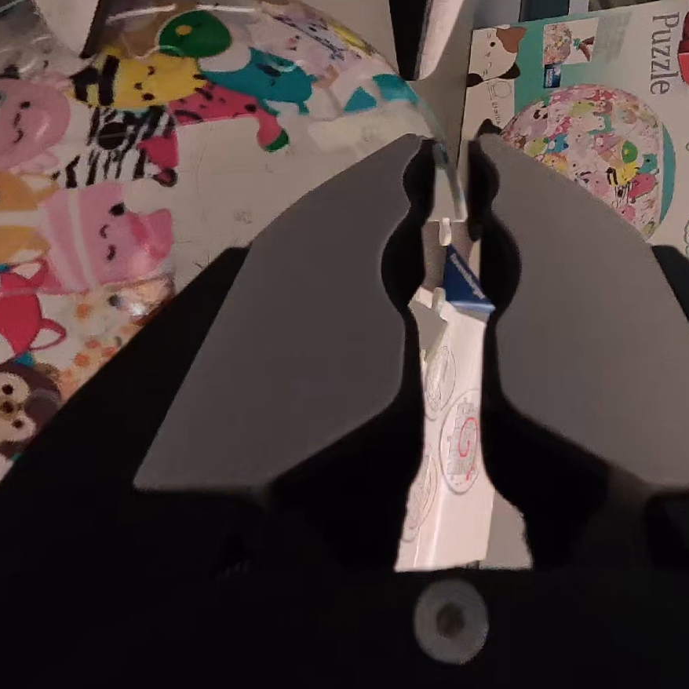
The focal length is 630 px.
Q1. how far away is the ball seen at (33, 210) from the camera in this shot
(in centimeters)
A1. 10.3 centimetres

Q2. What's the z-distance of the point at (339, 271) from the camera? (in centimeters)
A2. 9.3 centimetres

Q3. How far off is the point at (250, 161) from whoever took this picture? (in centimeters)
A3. 10.5 centimetres

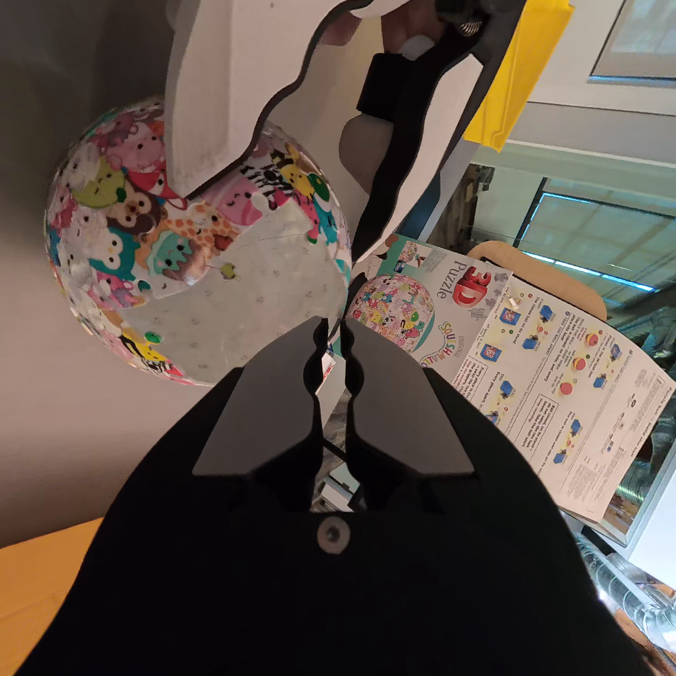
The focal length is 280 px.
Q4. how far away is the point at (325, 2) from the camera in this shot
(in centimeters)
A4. 6.7 centimetres

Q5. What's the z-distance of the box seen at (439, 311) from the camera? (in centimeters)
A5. 35.8 centimetres

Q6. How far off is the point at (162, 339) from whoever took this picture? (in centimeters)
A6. 10.0 centimetres

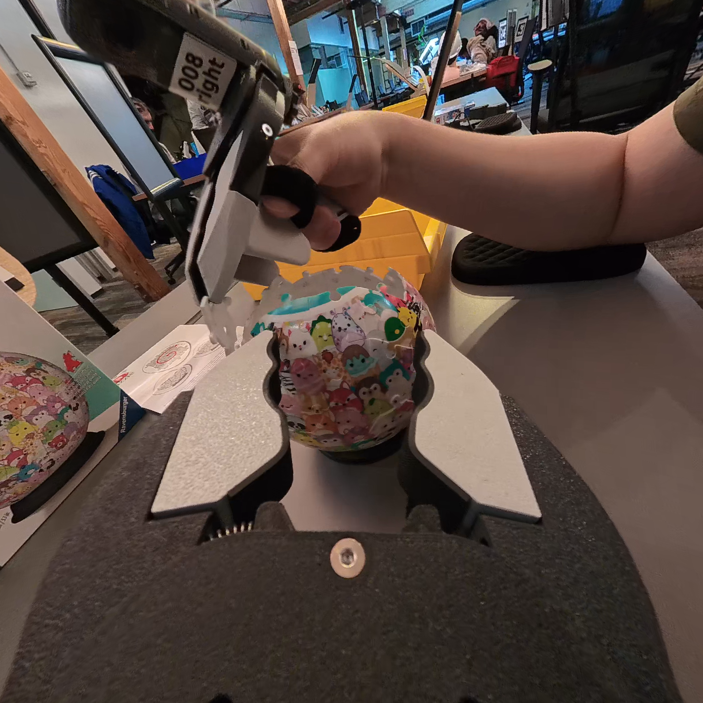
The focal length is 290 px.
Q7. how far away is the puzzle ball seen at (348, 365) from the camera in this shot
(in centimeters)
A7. 13.8 centimetres

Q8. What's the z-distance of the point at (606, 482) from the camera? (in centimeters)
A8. 16.4 centimetres

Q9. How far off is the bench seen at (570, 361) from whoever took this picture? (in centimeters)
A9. 22.9 centimetres

